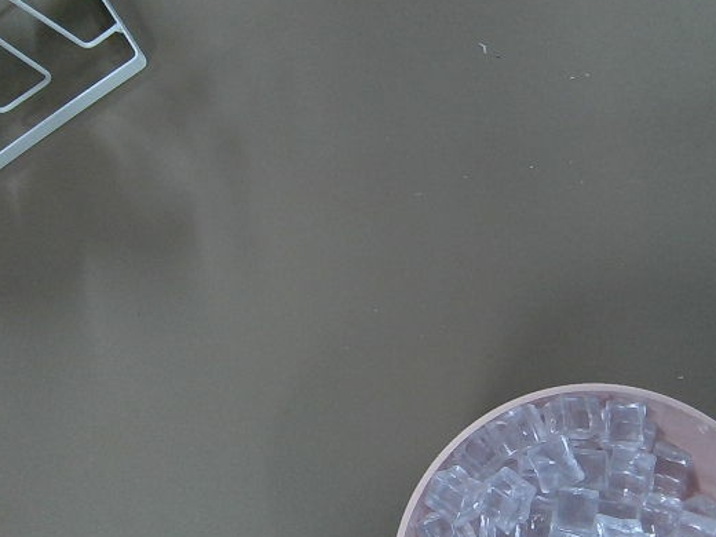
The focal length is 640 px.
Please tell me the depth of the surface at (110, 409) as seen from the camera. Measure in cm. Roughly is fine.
42
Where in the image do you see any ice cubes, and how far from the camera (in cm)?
(574, 514), 33 centimetres
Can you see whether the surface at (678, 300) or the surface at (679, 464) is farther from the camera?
surface at (678, 300)
